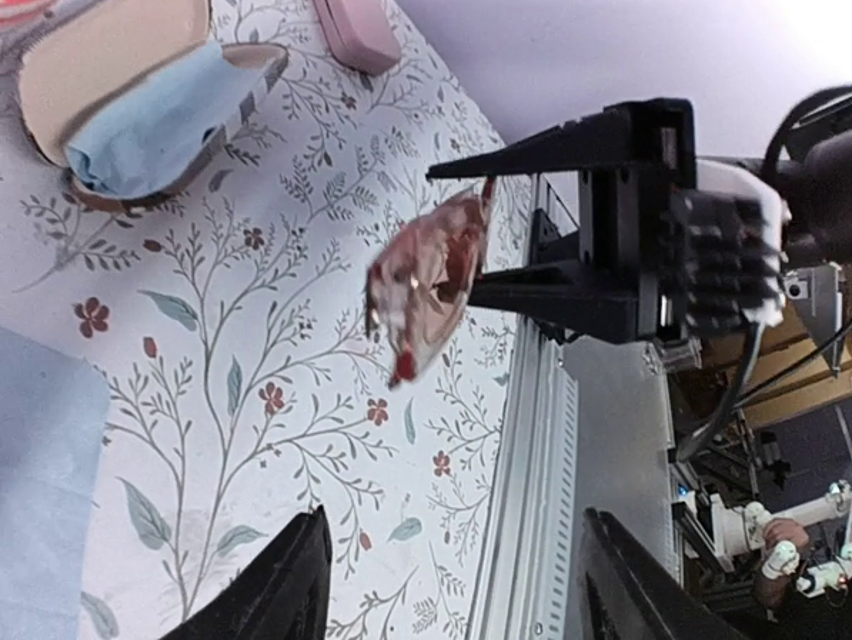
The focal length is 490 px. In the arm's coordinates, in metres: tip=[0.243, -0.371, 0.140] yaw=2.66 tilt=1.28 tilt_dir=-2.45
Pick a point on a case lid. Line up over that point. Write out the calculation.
Case lid: pixel (150, 22)
Going straight down, the gripper lands at: (189, 539)
Offset right in the picture ≈ -0.126 m
Offset up in the picture ≈ 0.223 m
Picture right, in the arm's axes = (cos(yaw), sin(yaw)) = (cos(2.66), sin(2.66)) = (-0.886, 0.463)
Picture up, in the arm's axes = (-sin(yaw), cos(yaw)) = (-0.463, -0.886)
Move = offset right * picture right + offset up * picture up = -0.126 * (-0.886, 0.463) + 0.223 * (-0.463, -0.886) = (0.008, -0.256) m
Target = tip + move = (0.243, -0.371) + (0.008, -0.256) = (0.251, -0.627) m
Distance to move = sqrt(0.008^2 + (-0.256)^2) = 0.256 m
Lined up before moving (within 0.02 m)? 0.256 >= 0.02, so no
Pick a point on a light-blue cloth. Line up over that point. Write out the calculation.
Light-blue cloth: pixel (132, 150)
Going straight down, the gripper lands at: (189, 539)
Offset right in the picture ≈ -0.089 m
Offset up in the picture ≈ 0.148 m
Picture right, in the arm's axes = (cos(yaw), sin(yaw)) = (cos(2.66), sin(2.66)) = (-0.886, 0.463)
Picture up, in the arm's axes = (-sin(yaw), cos(yaw)) = (-0.463, -0.886)
Move = offset right * picture right + offset up * picture up = -0.089 * (-0.886, 0.463) + 0.148 * (-0.463, -0.886) = (0.010, -0.172) m
Target = tip + move = (0.243, -0.371) + (0.010, -0.172) = (0.253, -0.543) m
Distance to move = sqrt(0.010^2 + (-0.172)^2) = 0.172 m
Lined up before moving (within 0.02 m)? 0.172 >= 0.02, so no
